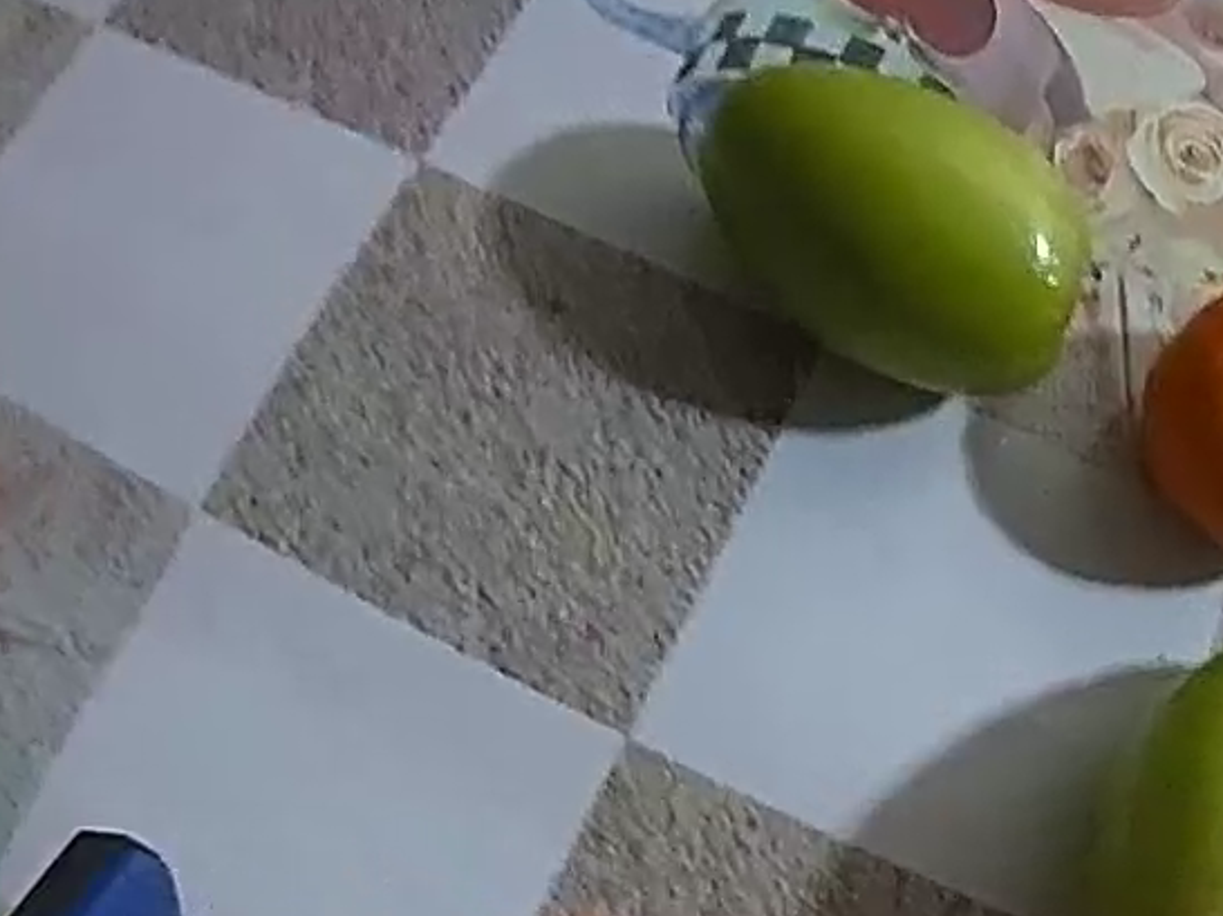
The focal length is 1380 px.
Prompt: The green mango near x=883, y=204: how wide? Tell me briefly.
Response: I'd put it at 3.5 cm.

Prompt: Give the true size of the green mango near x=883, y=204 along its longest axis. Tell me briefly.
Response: 5.3 cm.

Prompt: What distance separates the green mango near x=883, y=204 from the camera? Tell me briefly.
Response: That's 16.6 cm.

